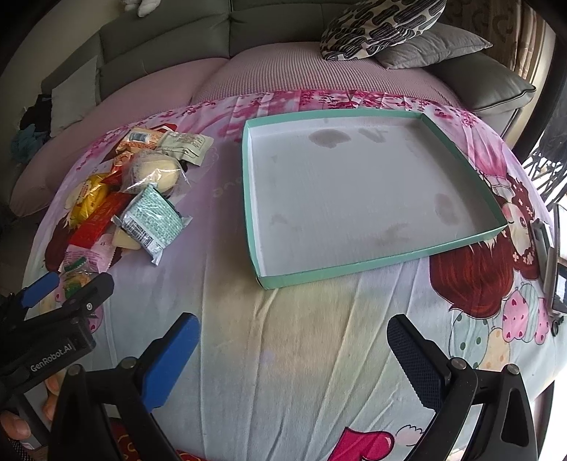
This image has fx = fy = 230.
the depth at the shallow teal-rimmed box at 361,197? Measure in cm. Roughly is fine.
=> 24 cm
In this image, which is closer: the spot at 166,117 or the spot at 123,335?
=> The spot at 123,335
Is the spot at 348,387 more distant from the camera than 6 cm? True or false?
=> True
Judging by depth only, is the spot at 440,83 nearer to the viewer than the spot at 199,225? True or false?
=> False
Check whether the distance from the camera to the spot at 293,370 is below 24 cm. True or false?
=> True
